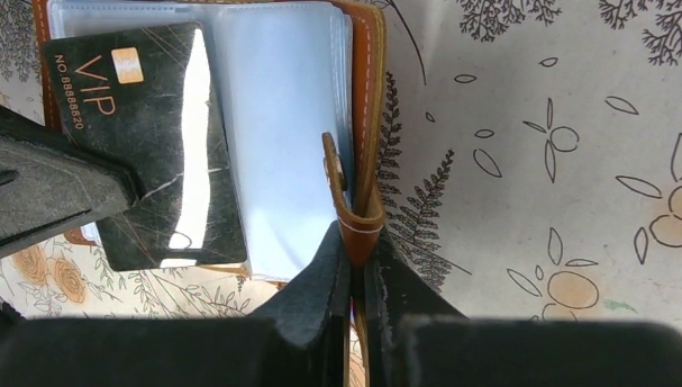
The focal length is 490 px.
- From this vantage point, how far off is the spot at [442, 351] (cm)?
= 3.2
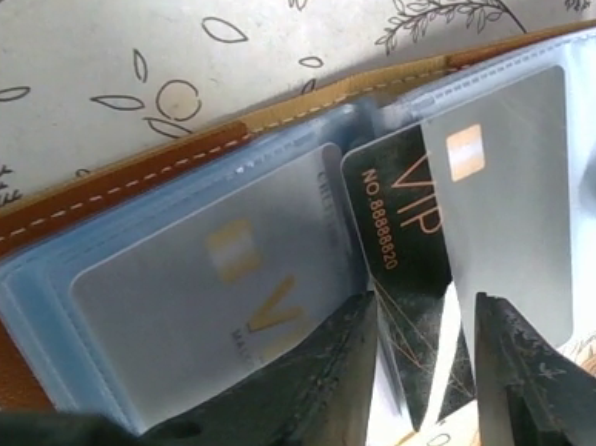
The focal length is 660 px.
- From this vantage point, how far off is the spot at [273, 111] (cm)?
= 12.6
